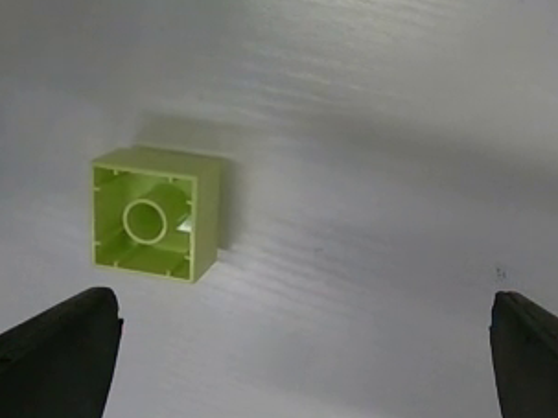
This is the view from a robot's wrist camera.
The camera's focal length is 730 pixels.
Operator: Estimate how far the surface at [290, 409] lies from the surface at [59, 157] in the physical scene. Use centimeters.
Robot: I get 10.8 centimeters.
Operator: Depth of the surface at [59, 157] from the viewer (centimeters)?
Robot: The depth is 22.9 centimeters.
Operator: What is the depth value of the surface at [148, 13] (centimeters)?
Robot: Roughly 20.9 centimeters.
